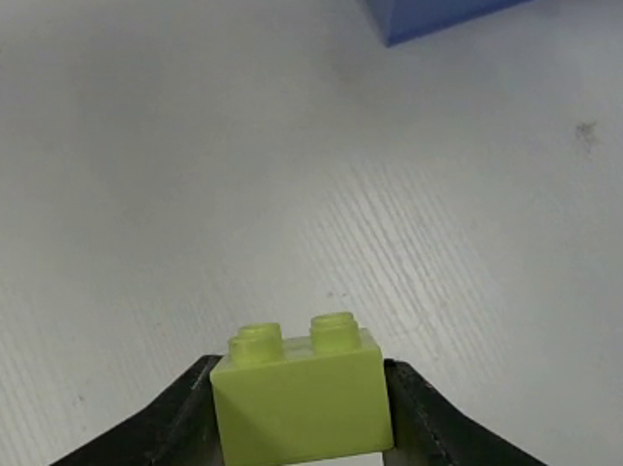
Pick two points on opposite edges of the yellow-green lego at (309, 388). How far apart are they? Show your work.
Actual span ≈ 3.1 cm
Endpoints: (215, 402), (384, 378)
Span in the image = √((384 − 215)² + (402 − 378)²) = 171 px
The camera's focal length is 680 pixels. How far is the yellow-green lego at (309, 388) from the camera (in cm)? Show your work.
Depth = focal length × actual span ÷ span in the image = 680 × 3.1 ÷ 171 = 12.3 cm
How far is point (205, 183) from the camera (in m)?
0.38
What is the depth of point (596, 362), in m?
0.35
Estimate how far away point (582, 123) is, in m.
0.39
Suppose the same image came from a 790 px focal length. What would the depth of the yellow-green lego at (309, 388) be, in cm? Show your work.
Depth = focal length × actual span ÷ span in the image = 790 × 3.1 ÷ 171 = 14.3 cm
